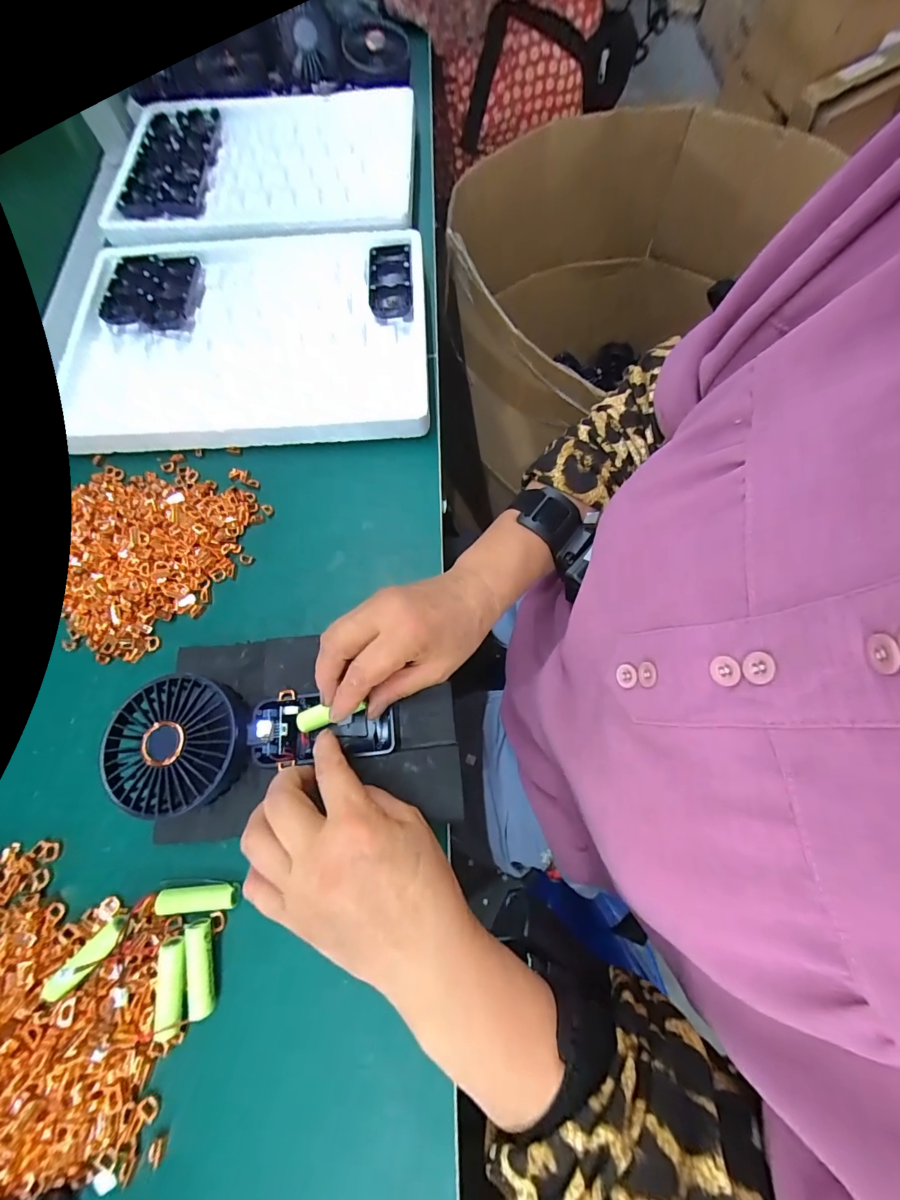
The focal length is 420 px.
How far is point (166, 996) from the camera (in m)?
0.25
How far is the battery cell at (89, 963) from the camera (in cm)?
26.5
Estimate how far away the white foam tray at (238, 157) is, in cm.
49.1
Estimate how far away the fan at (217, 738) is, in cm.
28.4
